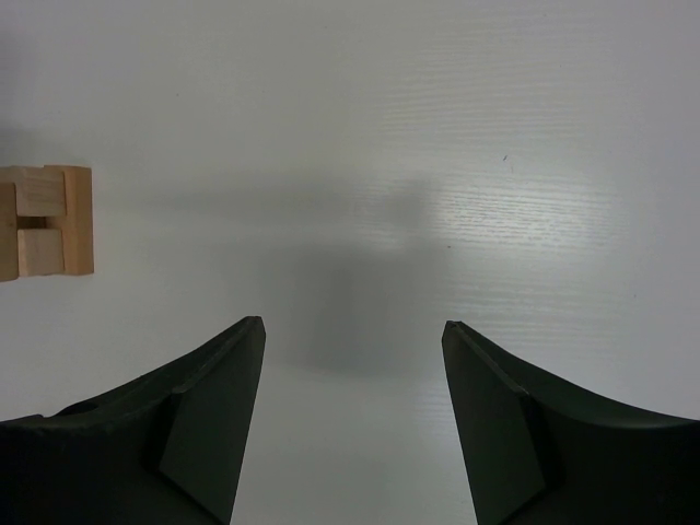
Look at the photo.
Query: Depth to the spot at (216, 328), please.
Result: 29.8 cm
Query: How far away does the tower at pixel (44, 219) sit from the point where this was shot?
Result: 28.6 cm
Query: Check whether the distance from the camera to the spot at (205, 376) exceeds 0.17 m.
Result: no
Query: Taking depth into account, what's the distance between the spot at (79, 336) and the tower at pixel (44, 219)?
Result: 8.7 cm
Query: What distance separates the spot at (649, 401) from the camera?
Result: 26.6 cm
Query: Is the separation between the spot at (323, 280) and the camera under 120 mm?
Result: no
